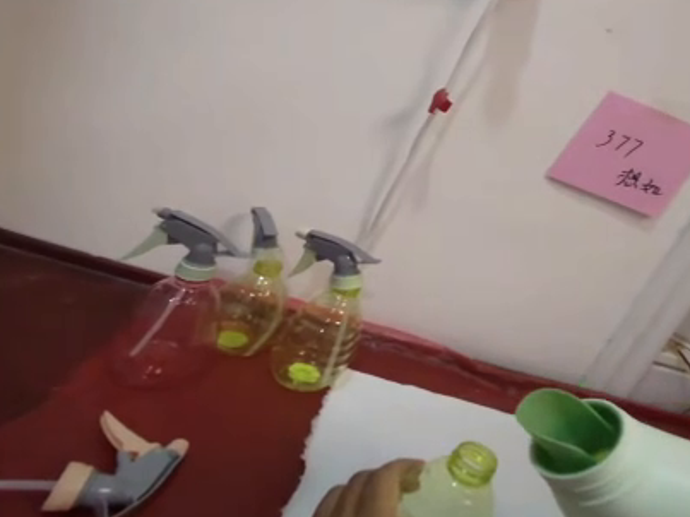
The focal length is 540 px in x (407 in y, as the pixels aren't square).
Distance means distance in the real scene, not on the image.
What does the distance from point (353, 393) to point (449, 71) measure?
435 mm

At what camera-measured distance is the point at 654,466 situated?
0.816ft

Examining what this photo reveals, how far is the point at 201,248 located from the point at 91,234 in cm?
28.2

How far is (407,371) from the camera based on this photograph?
2.128 feet

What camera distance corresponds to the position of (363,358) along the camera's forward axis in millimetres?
649

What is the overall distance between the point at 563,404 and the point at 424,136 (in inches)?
14.78

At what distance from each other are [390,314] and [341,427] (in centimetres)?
18.2

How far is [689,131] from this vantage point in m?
0.505

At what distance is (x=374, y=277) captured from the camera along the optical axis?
64.5cm

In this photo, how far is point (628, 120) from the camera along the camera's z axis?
1.667 ft

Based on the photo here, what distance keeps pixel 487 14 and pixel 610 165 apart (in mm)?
247

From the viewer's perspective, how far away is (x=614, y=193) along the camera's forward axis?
1.802 ft

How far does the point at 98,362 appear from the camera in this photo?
21.62 inches

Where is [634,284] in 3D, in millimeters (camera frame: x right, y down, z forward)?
(336, 41, 598)

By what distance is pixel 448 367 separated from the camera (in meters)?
0.655

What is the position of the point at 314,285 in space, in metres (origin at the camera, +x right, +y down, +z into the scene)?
(-0.032, 0.039, 0.681)

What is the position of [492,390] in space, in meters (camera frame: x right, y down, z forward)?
(0.172, 0.194, 0.641)

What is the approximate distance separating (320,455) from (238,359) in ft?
0.502
